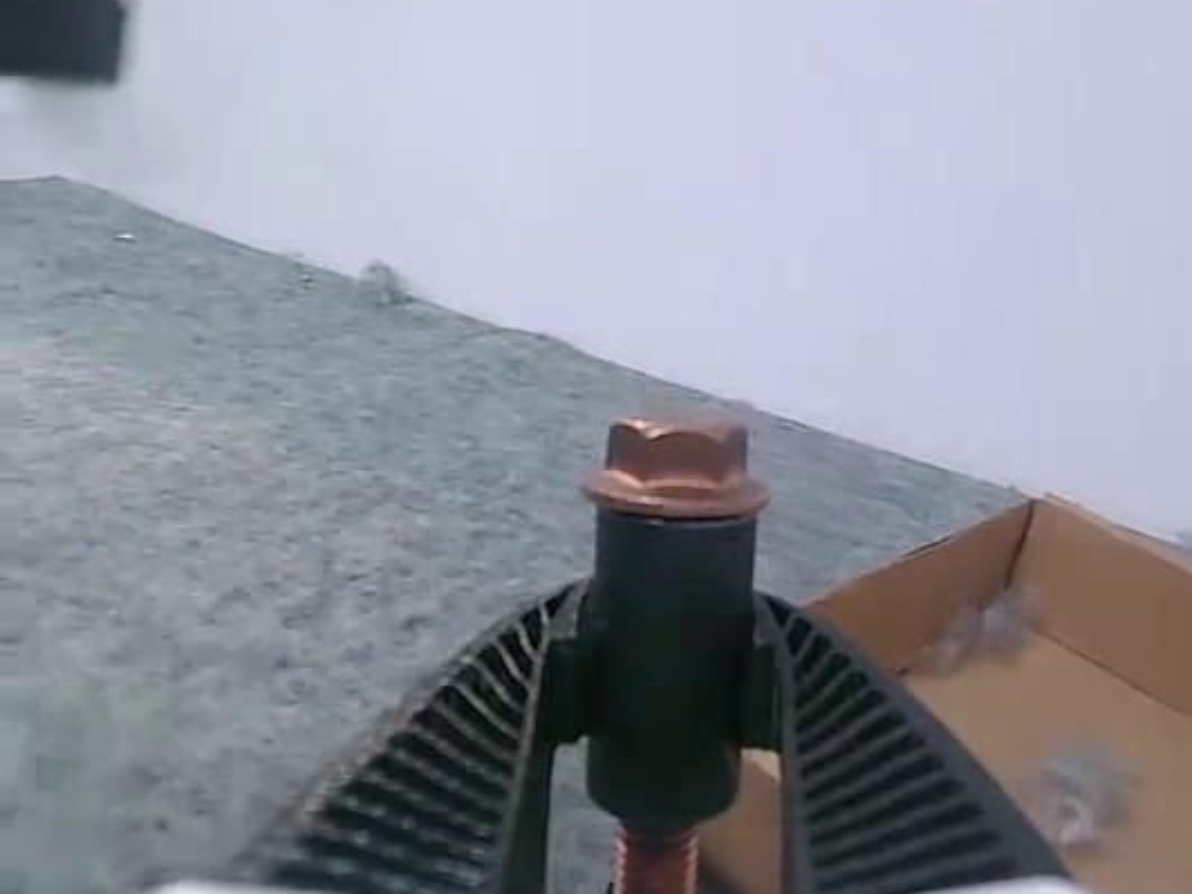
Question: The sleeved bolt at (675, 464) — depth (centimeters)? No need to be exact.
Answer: The estimated depth of the sleeved bolt at (675, 464) from the camera is 11cm.

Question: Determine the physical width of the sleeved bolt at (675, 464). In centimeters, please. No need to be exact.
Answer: To fit around the sleeved bolt at (675, 464), the fingers should spread 1cm.

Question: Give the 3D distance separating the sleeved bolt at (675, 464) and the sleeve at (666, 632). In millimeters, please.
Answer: A string stretched from the sleeved bolt at (675, 464) to the sleeve at (666, 632) would measure 19mm.

